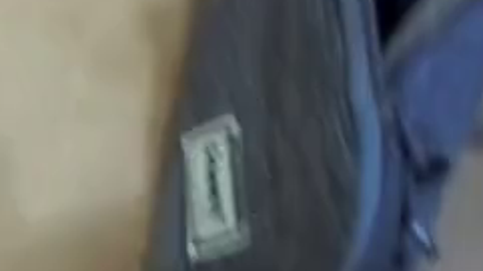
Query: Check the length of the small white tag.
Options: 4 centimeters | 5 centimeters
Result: 4 centimeters
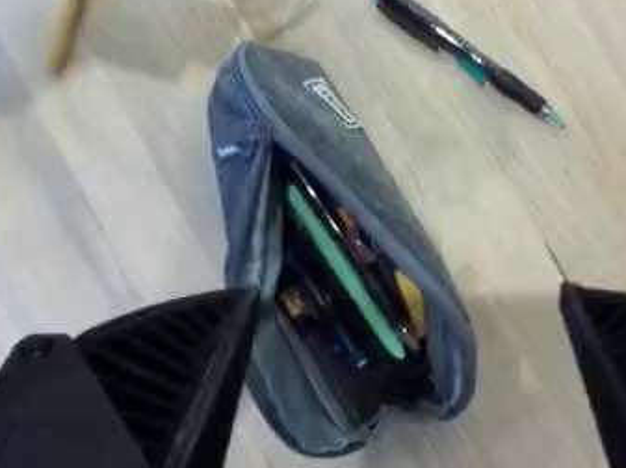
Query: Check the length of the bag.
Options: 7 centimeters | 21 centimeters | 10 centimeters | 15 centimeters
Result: 21 centimeters
